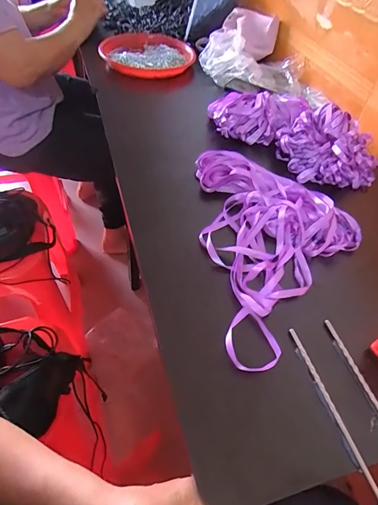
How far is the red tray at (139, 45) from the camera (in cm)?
90.8
